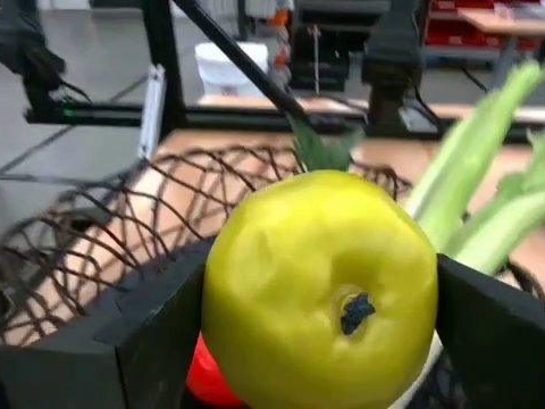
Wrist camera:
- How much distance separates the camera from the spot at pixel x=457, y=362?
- approx. 3.4 inches
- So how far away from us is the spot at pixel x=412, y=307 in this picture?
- approx. 3.5 inches
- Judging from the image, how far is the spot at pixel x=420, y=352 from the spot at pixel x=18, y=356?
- approx. 3.4 inches
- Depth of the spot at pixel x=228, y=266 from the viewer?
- approx. 3.5 inches
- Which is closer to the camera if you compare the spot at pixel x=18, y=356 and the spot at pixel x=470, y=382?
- the spot at pixel x=18, y=356
